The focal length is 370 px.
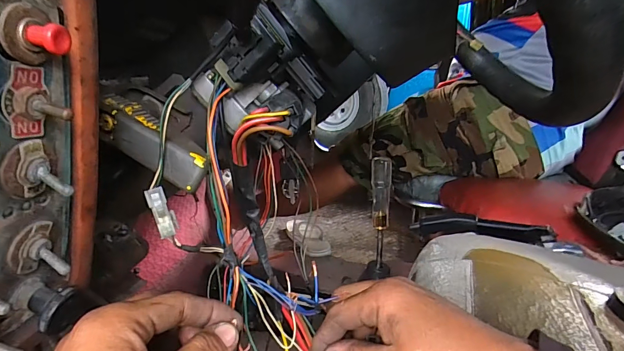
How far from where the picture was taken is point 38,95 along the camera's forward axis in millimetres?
170

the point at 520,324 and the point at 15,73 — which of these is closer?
the point at 15,73

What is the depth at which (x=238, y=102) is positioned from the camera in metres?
0.31

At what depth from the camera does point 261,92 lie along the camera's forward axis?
30.5 centimetres

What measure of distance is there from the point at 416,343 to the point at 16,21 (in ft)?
0.87

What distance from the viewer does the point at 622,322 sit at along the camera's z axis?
0.38 meters

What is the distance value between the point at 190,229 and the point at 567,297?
2.817 ft

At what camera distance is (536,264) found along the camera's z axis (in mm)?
464

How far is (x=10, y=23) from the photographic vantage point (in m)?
0.15

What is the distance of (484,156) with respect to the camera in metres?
0.78

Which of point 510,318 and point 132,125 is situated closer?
point 132,125

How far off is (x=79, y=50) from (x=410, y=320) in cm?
24.6

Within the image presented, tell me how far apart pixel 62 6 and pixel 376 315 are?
0.25 metres

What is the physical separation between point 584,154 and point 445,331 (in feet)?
2.96

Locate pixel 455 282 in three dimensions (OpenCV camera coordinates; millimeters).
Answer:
(164, 122, 419)

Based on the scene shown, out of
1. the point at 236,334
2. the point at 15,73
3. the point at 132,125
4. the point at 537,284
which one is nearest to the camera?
the point at 15,73

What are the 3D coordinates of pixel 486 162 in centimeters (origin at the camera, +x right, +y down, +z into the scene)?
(37.4, -2.8, 78.2)

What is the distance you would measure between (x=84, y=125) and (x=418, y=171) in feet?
2.45

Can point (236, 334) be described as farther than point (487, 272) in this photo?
No

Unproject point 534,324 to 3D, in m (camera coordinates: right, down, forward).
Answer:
(0.212, 0.142, 0.349)

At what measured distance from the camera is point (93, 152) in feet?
0.73

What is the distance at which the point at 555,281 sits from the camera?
429 mm

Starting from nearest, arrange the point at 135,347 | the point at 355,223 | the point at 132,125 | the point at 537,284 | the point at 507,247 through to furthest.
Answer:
the point at 135,347 → the point at 132,125 → the point at 537,284 → the point at 507,247 → the point at 355,223
